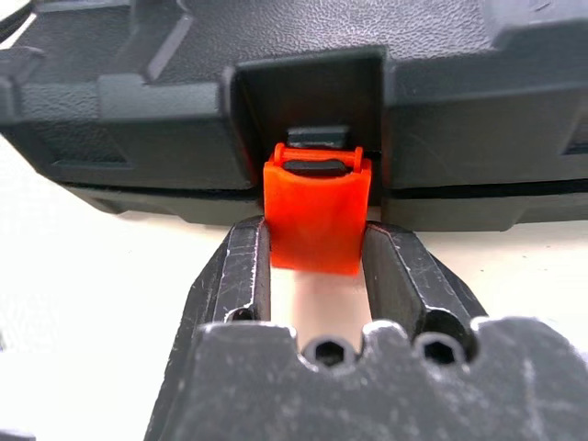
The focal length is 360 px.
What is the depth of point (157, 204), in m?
0.13
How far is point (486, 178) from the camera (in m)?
0.09
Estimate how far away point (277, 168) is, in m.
0.09
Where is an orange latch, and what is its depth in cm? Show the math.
Pixel: (315, 213)
Edges: (265, 206), (366, 211)
Size in the image = √((366 - 265)² + (211 - 206)²) = 101 px
True size ≈ 2.7 cm
Distance from the camera = focal length · true size / size in the image = 360 · 2.7 / 101 = 9.6 cm
